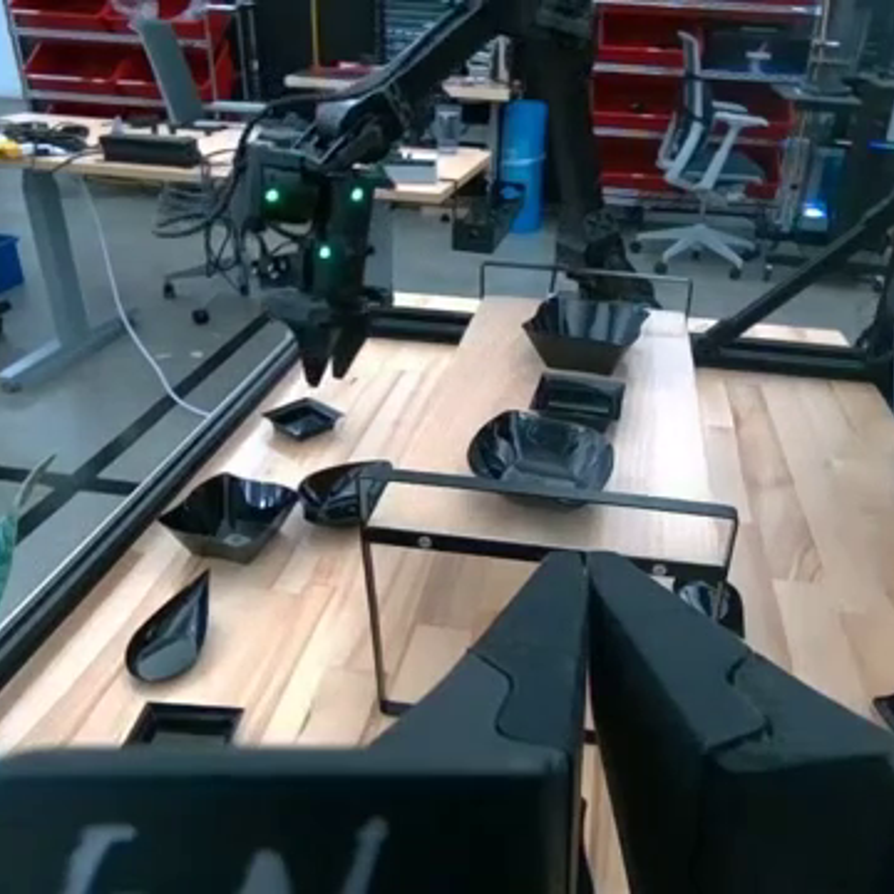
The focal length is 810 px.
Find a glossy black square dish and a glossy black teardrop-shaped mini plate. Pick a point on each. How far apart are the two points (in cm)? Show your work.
Glossy black square dish: pixel (229, 512), depth ≈ 66.1 cm
Glossy black teardrop-shaped mini plate: pixel (170, 636), depth ≈ 54.8 cm
Gap across the image ≈ 7.7 cm
Depth gap = 66.1 - 54.8 = 11.3 cm
Distance = √(gap across the image² + depth gap²) = √(7.7² + 11.3²) = 13.7 cm
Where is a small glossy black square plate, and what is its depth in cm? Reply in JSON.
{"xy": [301, 418], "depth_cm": 85.0}
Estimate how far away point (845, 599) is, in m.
0.642
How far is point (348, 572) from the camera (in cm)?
64.0
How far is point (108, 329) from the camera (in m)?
3.017
